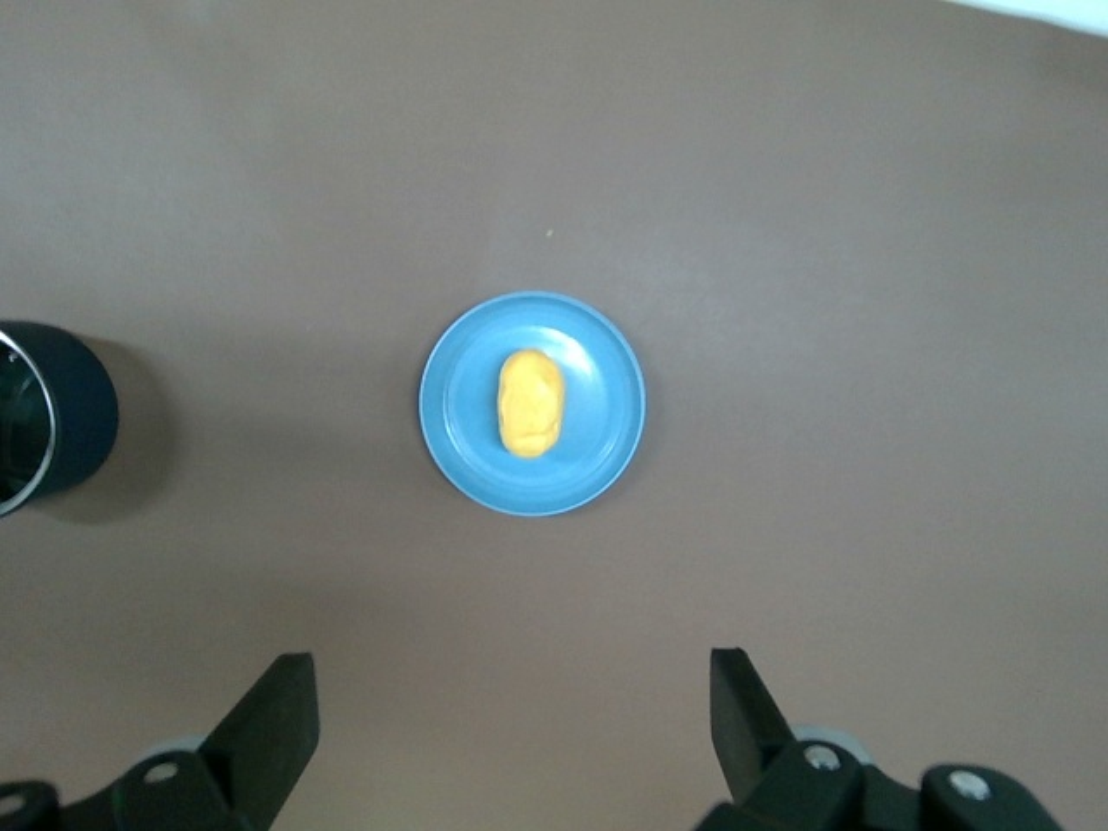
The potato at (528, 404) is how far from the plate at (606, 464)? about 99 mm
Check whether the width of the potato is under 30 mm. no
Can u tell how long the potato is about 92 mm
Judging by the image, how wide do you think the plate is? about 198 mm
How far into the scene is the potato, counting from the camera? about 553 mm
